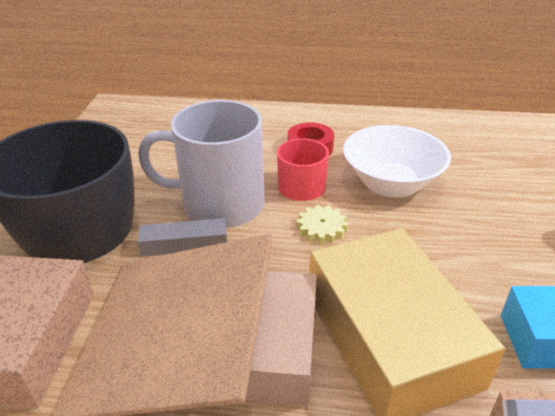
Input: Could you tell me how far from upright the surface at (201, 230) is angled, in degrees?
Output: 90
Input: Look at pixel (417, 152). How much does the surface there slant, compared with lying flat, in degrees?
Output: 57
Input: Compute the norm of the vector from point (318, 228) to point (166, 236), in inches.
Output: 5.4
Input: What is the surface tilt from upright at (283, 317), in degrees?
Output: 90
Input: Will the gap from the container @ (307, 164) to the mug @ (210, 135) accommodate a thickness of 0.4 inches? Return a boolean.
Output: true
